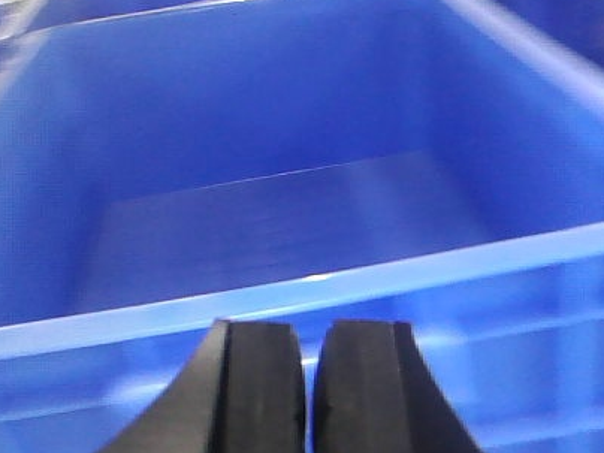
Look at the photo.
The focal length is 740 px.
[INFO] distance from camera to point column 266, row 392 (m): 0.099
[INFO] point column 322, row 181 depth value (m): 0.643
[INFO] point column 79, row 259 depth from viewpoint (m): 0.562
